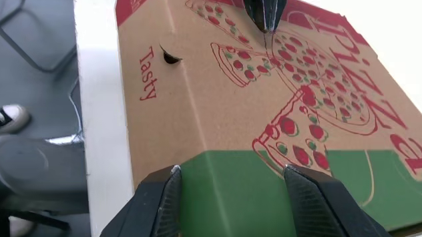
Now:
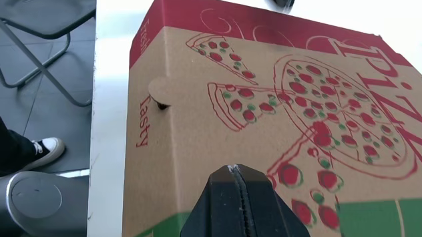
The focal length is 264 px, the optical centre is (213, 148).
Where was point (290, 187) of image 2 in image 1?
[290, 136]
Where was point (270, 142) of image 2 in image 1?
[273, 98]
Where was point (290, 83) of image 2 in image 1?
[279, 51]
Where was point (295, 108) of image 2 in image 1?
[285, 72]
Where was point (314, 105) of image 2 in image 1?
[300, 71]
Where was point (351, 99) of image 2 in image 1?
[327, 69]
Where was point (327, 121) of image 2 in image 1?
[311, 85]
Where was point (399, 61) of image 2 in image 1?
[360, 41]
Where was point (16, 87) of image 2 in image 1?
out of view
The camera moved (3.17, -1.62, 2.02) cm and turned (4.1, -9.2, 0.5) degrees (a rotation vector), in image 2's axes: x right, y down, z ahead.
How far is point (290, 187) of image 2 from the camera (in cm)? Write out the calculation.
Match in image 1: (290, 136)
Lens distortion: small
Corrected for the turn = (290, 136) rotated by (-4.1, 9.2, -0.5) degrees = (339, 154)
Disparity in x = 339 - 290 = 49 px
Pixels from centre = 339 - 213 = 126 px
Depth = (focal length * move right - pixels from centre * move ahead) / disparity = (264 * 3.17 - 126 * 2.02) / 49 = (836.88 - 254.52) / 49 = 582.36 / 49 = 11.9 cm
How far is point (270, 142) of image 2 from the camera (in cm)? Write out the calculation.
Match in image 1: (273, 98)
Lens distortion: small
Corrected for the turn = (273, 98) rotated by (-4.1, 9.2, -0.5) degrees = (318, 115)
Disparity in x = 318 - 270 = 48 px
Pixels from centre = 318 - 213 = 105 px
Depth = (focal length * move right - pixels from centre * move ahead) / disparity = (264 * 3.17 - 105 * 2.02) / 48 = (836.88 - 212.1) / 48 = 624.78 / 48 = 13.0 cm
